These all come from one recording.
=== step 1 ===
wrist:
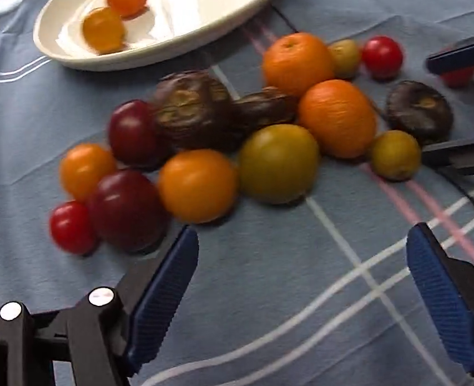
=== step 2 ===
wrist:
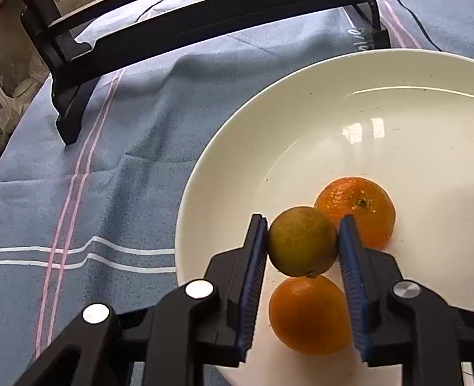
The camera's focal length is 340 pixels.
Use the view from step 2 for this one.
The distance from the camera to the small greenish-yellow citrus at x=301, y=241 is one hundred ten millimetres.
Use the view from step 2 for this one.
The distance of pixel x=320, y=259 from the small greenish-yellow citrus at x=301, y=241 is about nine millimetres.
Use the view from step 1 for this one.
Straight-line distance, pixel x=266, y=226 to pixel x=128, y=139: eighty-eight millimetres.
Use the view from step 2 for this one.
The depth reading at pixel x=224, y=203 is two hundred ten millimetres.
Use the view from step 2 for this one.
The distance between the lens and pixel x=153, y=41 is three hundred thirty-one millimetres.
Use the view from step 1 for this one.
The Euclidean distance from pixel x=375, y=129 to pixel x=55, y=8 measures three hundred thirty-two millimetres.
